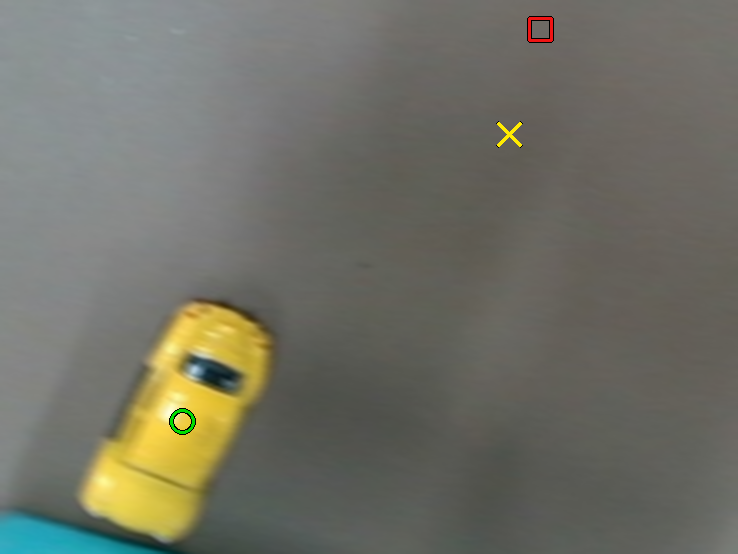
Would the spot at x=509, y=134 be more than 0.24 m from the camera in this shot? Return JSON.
{"result": true}
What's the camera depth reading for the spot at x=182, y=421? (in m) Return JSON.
{"result_m": 0.382}
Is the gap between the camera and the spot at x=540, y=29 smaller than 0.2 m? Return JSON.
{"result": false}
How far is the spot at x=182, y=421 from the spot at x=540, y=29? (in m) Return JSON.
{"result_m": 0.223}
